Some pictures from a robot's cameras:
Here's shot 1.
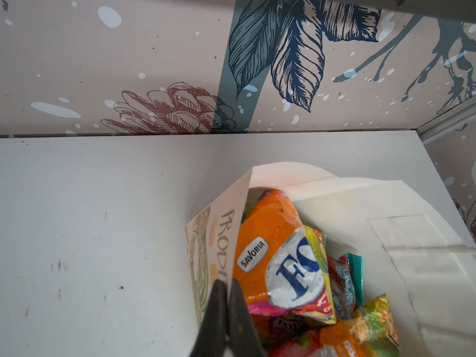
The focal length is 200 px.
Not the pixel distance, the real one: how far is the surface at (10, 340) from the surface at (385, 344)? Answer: 435 millimetres.
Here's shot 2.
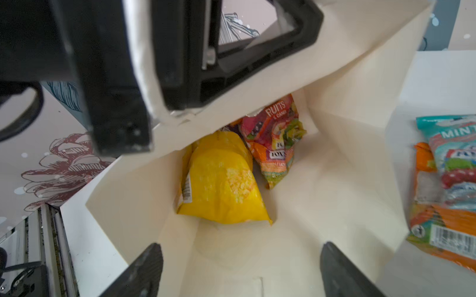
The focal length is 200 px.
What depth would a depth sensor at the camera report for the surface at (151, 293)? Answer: 87 millimetres.
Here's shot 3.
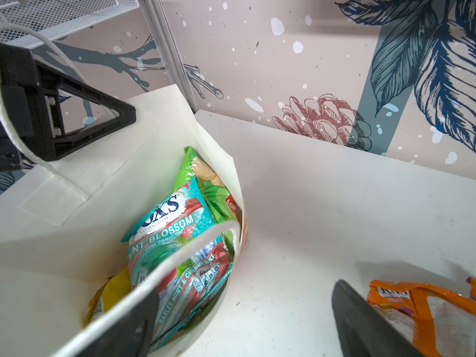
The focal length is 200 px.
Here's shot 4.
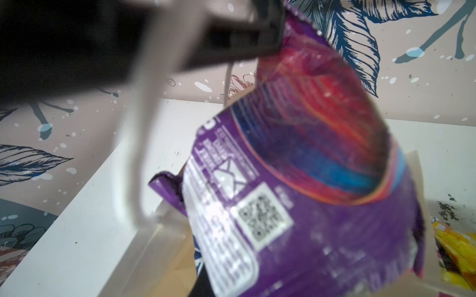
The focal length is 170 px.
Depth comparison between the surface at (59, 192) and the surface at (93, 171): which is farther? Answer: The surface at (93, 171).
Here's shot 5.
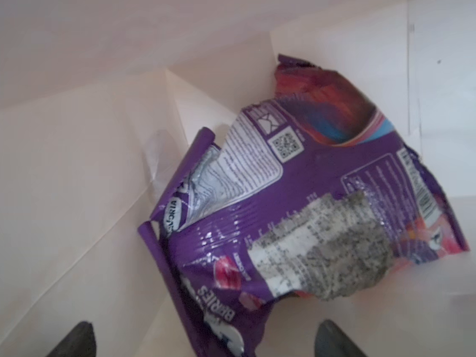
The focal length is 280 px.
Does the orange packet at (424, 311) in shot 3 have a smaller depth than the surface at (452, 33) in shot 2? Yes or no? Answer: Yes.
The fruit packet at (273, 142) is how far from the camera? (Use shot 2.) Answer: 265 millimetres.
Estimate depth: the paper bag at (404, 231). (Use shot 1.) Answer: 186 millimetres.
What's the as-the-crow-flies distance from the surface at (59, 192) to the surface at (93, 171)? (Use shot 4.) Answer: 96 millimetres.
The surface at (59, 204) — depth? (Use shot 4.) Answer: 498 millimetres.
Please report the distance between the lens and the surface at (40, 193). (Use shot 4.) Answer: 455 millimetres.
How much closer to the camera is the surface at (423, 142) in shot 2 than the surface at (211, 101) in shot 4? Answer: 370 millimetres.
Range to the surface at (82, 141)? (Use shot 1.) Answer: 362 millimetres.
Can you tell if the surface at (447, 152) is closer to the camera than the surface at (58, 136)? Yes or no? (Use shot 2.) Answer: Yes.
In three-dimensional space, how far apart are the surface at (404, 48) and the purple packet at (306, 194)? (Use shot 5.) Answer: 147 millimetres.
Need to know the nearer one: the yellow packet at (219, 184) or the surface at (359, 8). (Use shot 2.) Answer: The surface at (359, 8).
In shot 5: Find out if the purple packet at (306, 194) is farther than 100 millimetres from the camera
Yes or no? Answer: Yes.
